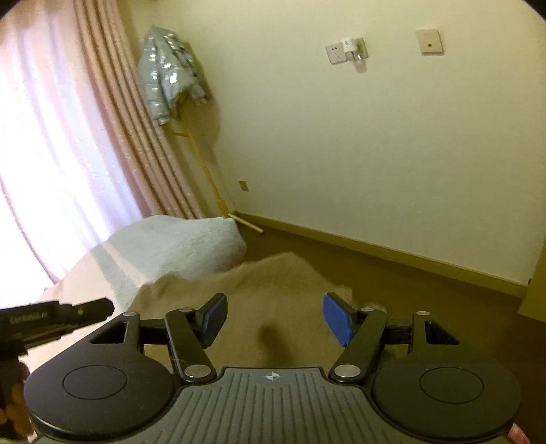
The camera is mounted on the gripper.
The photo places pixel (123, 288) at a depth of 64 cm.
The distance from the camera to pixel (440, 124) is 80 cm.
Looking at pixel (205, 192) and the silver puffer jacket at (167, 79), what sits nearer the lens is the silver puffer jacket at (167, 79).
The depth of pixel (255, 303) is 21 cm.
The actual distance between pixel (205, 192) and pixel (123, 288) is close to 151 cm.
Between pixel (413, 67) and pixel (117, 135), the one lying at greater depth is pixel (117, 135).
